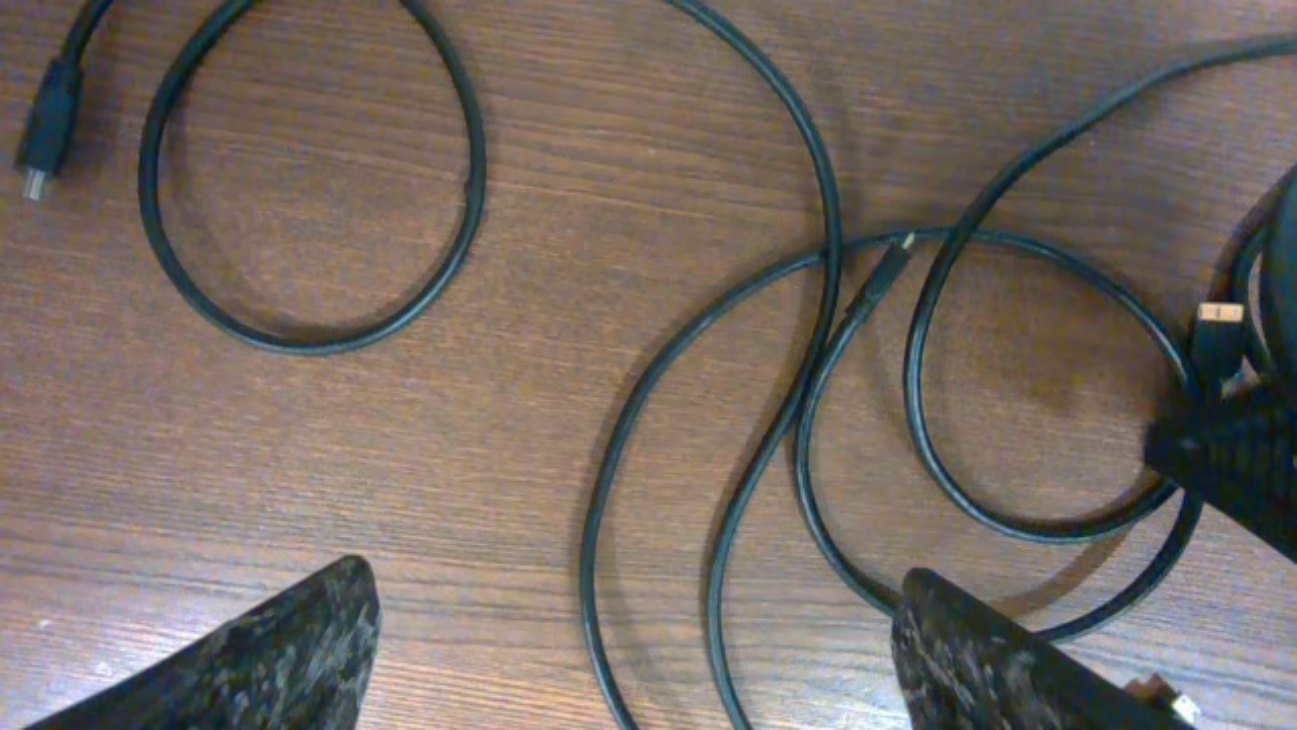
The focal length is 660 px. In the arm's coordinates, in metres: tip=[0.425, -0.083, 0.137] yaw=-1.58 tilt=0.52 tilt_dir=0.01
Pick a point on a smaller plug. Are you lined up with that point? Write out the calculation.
Smaller plug: pixel (51, 118)
Going straight down, the gripper lands at: (650, 486)
Gap right in the picture ≈ -0.213 m
Gap up in the picture ≈ 0.127 m
Picture right, in the arm's axes = (cos(yaw), sin(yaw)) = (cos(-1.58), sin(-1.58)) = (-0.009, -1.000)
Picture up, in the arm's axes = (-sin(yaw), cos(yaw)) = (1.000, -0.009)
Move = gap right × picture right + gap up × picture up = -0.213 × (-0.009, -1.000) + 0.127 × (1.000, -0.009) = (0.129, 0.212) m
Goal = tip + move = (0.425, -0.083) + (0.129, 0.212) = (0.554, 0.129) m
Distance to move = √(0.129² + 0.212²) = 0.248 m
Lined up (within 0.02 m)? 0.248 ≥ 0.02, so no
